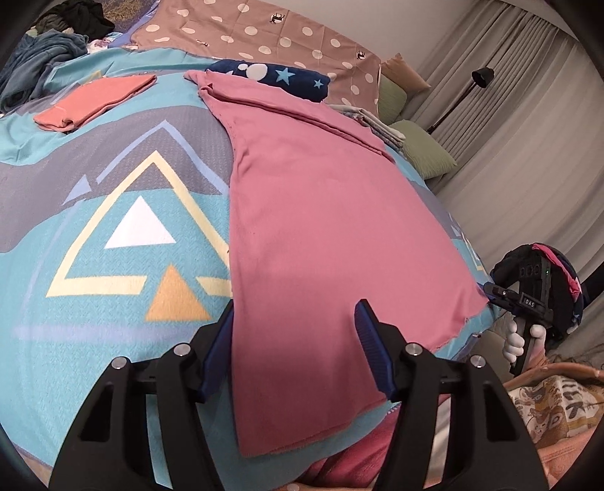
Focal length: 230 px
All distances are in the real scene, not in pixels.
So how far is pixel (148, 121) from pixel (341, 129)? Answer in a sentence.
That's roughly 31.8 cm.
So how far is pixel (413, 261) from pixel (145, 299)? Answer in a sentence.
That's roughly 23.4 cm.
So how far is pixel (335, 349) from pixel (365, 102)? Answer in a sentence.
That's roughly 148.5 cm.
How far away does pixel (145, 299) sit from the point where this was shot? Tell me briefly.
Roughly 9.8 cm.
